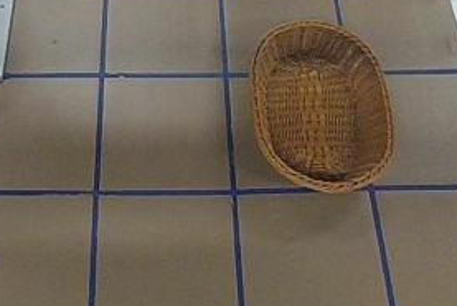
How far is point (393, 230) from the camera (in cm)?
102.6
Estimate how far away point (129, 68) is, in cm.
119.1
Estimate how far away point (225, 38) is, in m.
1.224
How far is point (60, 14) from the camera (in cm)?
126.1
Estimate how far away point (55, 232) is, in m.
1.029
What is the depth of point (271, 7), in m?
1.264
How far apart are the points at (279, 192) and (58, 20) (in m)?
0.564
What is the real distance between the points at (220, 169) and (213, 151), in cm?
3.7
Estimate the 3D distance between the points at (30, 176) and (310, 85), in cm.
54.5
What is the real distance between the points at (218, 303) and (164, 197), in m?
0.198
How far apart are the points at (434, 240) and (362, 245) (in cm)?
12.2
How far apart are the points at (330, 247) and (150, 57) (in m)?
0.489
